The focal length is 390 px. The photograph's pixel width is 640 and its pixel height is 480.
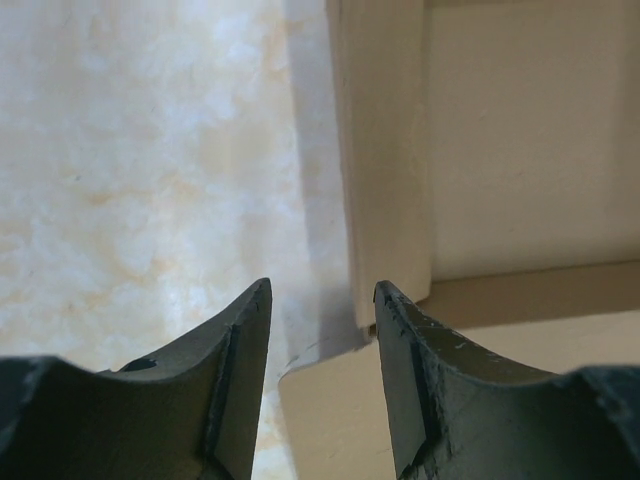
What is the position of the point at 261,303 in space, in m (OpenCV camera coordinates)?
(-0.021, 0.020, 0.127)

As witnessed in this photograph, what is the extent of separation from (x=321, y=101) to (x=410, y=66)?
5.9 cm

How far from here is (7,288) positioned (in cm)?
26.9

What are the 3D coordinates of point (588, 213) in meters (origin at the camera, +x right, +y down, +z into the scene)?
(0.184, -0.019, 0.270)

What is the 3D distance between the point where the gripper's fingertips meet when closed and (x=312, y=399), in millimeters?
113

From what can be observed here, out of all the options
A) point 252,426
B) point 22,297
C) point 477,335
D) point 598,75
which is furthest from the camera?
point 22,297

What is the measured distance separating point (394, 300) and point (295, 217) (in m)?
0.15

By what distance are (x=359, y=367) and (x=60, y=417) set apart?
20.9 cm

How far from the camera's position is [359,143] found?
21.0 centimetres

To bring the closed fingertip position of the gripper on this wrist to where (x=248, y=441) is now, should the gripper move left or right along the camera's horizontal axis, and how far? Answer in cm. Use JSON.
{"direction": "left", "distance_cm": 2.2}

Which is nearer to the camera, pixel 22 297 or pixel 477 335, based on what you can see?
pixel 477 335

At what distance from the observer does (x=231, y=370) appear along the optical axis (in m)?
0.09

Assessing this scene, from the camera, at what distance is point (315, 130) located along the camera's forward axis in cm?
25.3

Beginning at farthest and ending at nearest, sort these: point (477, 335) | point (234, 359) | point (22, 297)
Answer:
point (22, 297) > point (477, 335) > point (234, 359)

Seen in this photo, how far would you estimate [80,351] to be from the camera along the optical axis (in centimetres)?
28.1

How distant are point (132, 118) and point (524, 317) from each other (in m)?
0.27

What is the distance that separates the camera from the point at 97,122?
0.25 meters

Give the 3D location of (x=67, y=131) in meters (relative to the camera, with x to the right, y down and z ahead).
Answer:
(-0.165, -0.070, 0.248)

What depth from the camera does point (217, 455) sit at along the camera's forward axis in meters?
0.08

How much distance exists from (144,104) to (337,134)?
12.4cm

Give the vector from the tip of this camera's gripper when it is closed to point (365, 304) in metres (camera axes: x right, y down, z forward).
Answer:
(0.022, 0.017, 0.069)

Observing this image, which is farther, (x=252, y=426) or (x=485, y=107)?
(x=485, y=107)

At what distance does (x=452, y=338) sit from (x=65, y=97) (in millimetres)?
271

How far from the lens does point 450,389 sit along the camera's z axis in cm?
6.2

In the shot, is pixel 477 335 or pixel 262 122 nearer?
pixel 477 335

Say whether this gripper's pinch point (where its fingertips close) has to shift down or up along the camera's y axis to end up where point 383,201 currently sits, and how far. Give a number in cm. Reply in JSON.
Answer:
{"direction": "up", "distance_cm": 4.1}

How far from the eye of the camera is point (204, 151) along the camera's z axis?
25.3 cm
